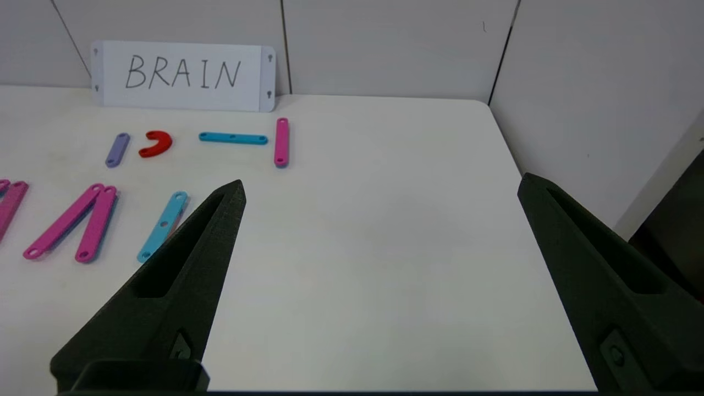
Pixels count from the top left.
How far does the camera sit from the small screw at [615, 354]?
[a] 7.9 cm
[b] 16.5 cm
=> a
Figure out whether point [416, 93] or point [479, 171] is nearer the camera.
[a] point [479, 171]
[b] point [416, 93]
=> a
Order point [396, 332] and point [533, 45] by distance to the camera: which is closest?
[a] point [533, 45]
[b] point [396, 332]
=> b
